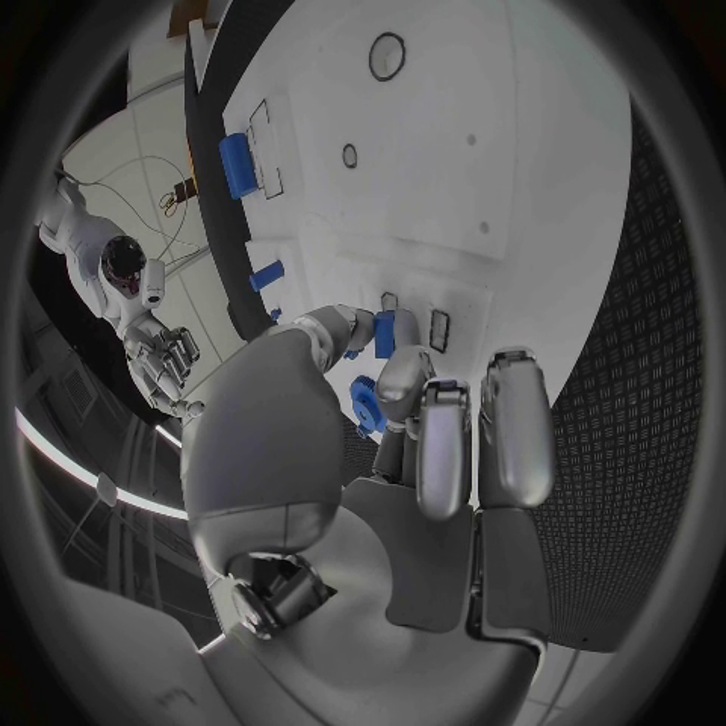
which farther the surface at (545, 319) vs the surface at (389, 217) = The surface at (389, 217)
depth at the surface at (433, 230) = 9 cm
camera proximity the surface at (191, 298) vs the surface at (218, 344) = The surface at (191, 298)
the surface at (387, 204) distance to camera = 10 cm
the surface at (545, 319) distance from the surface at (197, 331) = 205 cm
